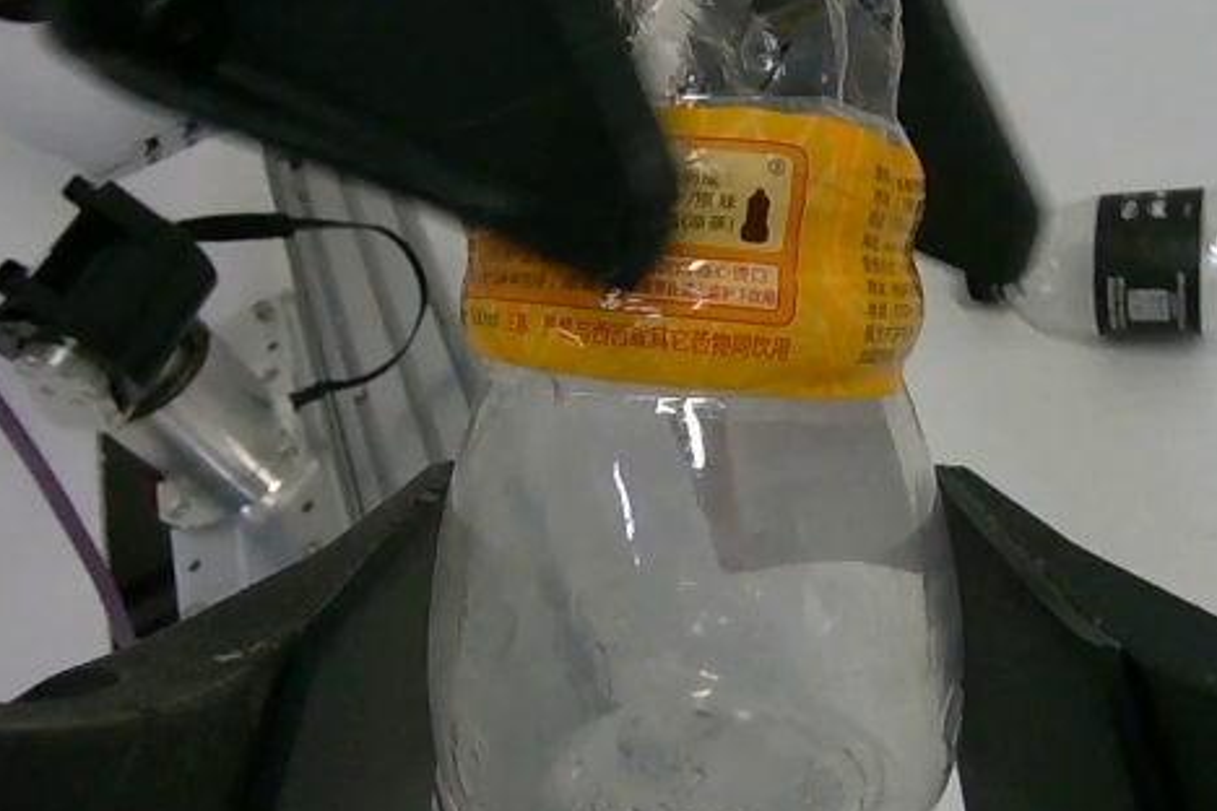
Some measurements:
> Which way along the image's horizontal axis does the dark label near (1150, 232) need to go to meet the bottle near (700, 630)? Reply with left or right.
left
> On screen, must the bottle near (700, 630) move down or up to reach the dark label near (1150, 232)?
up
> To reach the bottle near (700, 630), which is stationary, would the dark label near (1150, 232) move closer to the camera or farther from the camera?
closer
